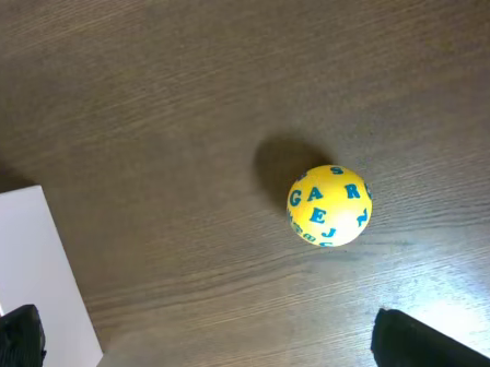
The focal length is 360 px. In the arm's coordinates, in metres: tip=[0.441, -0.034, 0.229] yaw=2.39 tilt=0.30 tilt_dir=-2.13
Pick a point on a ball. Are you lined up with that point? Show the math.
Ball: pixel (328, 211)
Where the gripper would land: (229, 200)
Error right in the picture ≈ 0.074 m
Error up in the picture ≈ 0.002 m
Picture right, in the arm's axes = (cos(yaw), sin(yaw)) = (cos(2.39), sin(2.39)) = (-0.731, 0.683)
Picture up, in the arm's axes = (-sin(yaw), cos(yaw)) = (-0.683, -0.731)
Move = error right · picture right + error up · picture up = 0.074 · (-0.731, 0.683) + 0.002 · (-0.683, -0.731) = (-0.055, 0.049) m
Target = tip + move = (0.441, -0.034) + (-0.055, 0.049) = (0.386, 0.015) m
Length of the move = √((-0.055)² + 0.049²) = 0.074 m
Lined up (within 0.02 m)? 0.074 ≥ 0.02, so no
